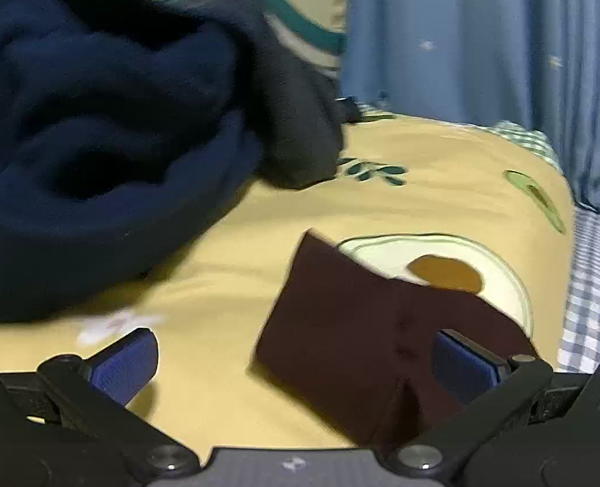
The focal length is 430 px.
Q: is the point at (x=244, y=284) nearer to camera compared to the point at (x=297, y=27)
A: yes
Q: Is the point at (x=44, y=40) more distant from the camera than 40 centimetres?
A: no
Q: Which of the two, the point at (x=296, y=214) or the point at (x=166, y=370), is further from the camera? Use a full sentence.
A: Out of the point at (x=296, y=214) and the point at (x=166, y=370), the one further from the camera is the point at (x=296, y=214).
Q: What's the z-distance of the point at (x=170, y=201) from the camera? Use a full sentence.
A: The depth at the point at (x=170, y=201) is 23.1 centimetres.
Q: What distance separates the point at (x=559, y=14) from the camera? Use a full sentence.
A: The distance from the camera to the point at (x=559, y=14) is 84.4 centimetres.
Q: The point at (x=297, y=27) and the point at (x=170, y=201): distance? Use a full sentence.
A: The point at (x=297, y=27) and the point at (x=170, y=201) are 109.8 centimetres apart.
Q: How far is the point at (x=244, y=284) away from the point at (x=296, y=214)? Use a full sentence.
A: Going straight from the point at (x=244, y=284) to the point at (x=296, y=214) covers 10.7 centimetres.
